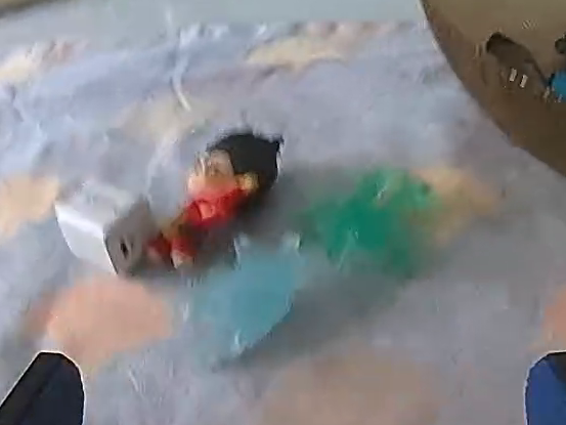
[request] what depth is the green toy at <375, 223> at
[reply] around 9.2 inches
[request] Edge to edge, how wide is the green toy at <375, 223>?
[reply] around 1.9 inches
